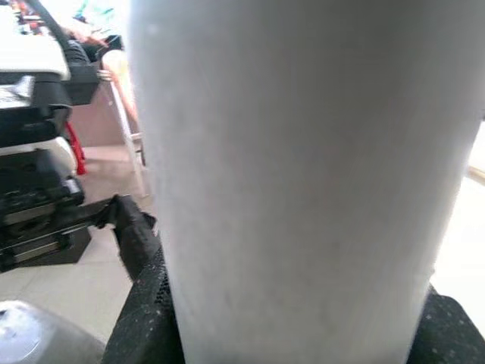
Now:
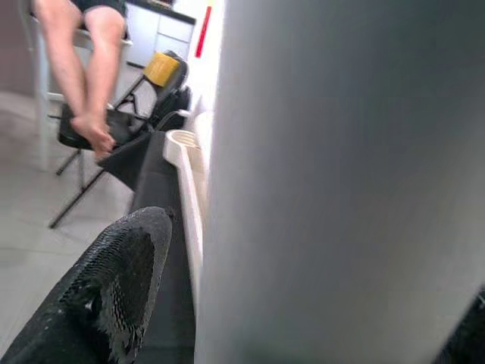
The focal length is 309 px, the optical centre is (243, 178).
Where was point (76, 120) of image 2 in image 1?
hidden
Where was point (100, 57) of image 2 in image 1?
hidden
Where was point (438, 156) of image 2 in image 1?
out of view
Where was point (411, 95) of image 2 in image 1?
out of view
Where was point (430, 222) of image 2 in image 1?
out of view
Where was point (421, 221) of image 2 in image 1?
out of view
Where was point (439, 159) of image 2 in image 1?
out of view
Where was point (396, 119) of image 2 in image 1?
out of view
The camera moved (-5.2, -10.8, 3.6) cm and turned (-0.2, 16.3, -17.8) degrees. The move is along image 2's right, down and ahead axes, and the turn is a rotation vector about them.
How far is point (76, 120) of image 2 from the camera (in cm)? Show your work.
Match in image 1: hidden, so can't triangulate
Depth ~ 93.7 cm
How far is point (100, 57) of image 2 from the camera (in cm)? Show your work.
Match in image 1: hidden, so can't triangulate
Depth ~ 103.0 cm
